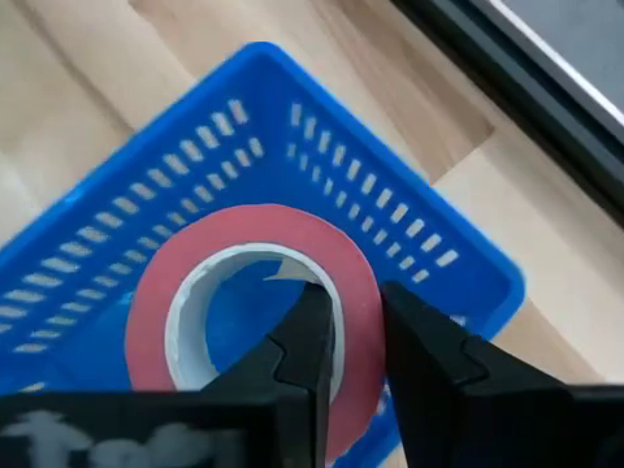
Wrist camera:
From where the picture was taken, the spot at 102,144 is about 189 millimetres away.
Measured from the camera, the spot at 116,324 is 169 millimetres away.
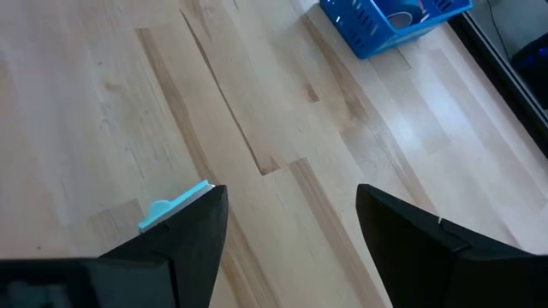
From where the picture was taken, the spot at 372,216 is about 95 millimetres away.
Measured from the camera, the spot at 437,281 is 65 millimetres away.
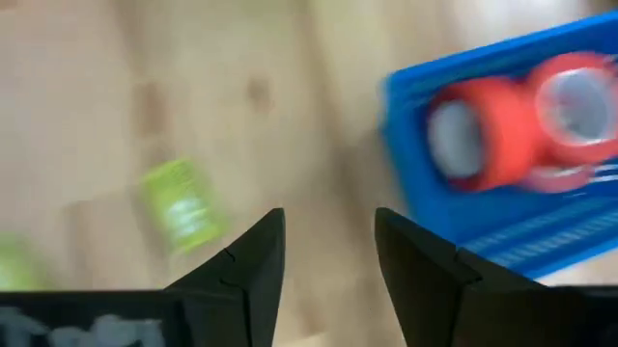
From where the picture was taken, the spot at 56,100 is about 192 millimetres away.
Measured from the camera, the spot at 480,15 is 221 millimetres away.
